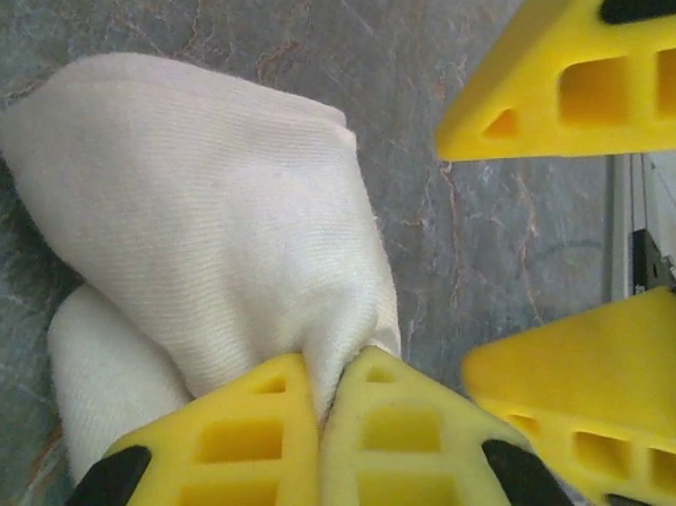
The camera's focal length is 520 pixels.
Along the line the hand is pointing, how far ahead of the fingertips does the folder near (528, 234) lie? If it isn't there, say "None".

None

How far past the fingertips, in the pointing direction, is the white sock near (199, 216)? If it isn't there, say "None".

Something like 0.007 meters.

